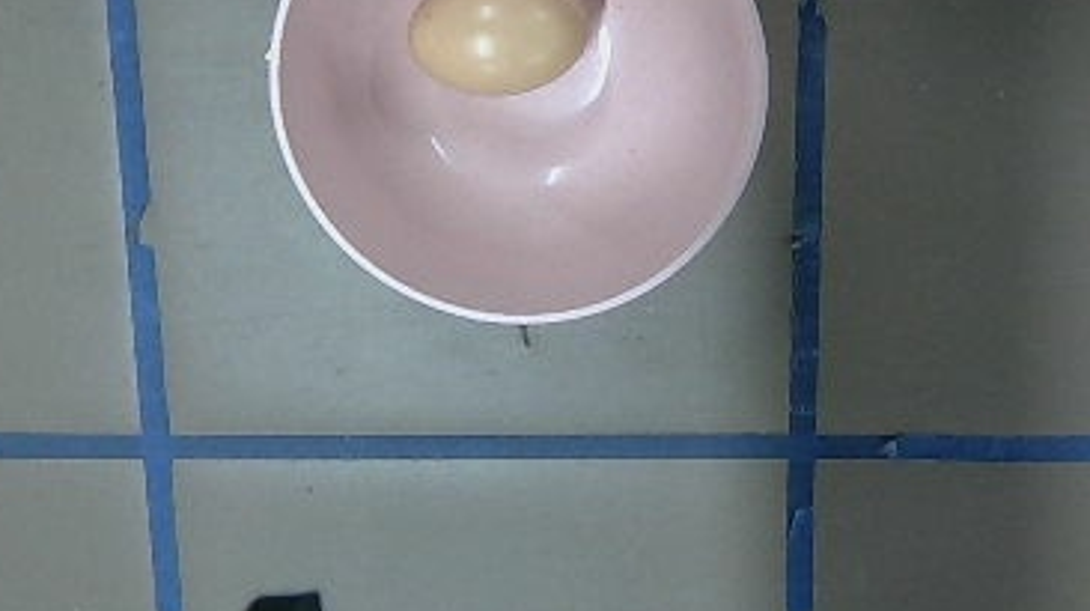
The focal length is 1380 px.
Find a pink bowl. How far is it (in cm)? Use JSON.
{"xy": [540, 207], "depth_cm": 47.1}
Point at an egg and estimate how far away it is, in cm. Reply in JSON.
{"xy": [498, 28], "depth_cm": 44.0}
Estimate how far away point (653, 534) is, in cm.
52.1
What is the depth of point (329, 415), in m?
0.512
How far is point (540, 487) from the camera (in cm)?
51.7
